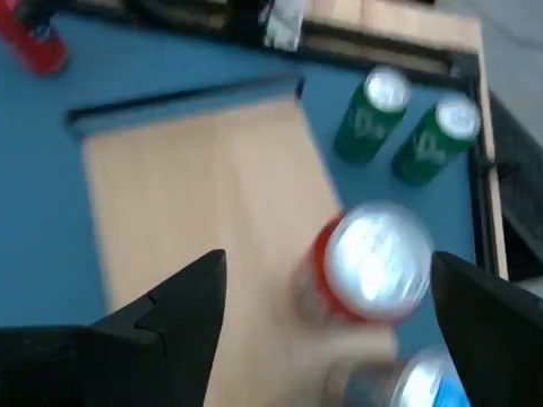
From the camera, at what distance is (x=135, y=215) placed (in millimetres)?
302

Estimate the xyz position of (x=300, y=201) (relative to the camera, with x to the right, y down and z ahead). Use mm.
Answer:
(26, -1, 318)

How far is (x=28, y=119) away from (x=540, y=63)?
2188 mm

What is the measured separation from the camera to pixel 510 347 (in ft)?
0.222

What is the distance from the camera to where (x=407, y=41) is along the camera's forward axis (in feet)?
1.891

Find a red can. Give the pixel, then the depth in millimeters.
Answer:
(368, 271), 177 millimeters

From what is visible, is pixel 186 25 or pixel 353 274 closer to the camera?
pixel 353 274

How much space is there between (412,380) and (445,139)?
12.41 inches

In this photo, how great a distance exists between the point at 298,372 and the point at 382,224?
0.145 meters

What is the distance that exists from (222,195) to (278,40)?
0.336 m

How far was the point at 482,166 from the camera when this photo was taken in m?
0.488

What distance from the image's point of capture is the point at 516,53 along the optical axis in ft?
5.806

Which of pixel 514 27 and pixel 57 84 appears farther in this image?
pixel 514 27

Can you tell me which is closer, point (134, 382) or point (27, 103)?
point (134, 382)

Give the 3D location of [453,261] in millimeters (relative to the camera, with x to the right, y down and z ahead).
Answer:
(47, 15, 91)

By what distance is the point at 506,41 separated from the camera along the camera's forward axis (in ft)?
5.899

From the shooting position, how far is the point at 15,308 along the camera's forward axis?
15.88 inches

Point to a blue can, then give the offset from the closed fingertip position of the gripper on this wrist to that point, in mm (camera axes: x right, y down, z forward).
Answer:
[413,379], offset (41, 54, 40)

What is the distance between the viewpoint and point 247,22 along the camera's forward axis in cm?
54.2
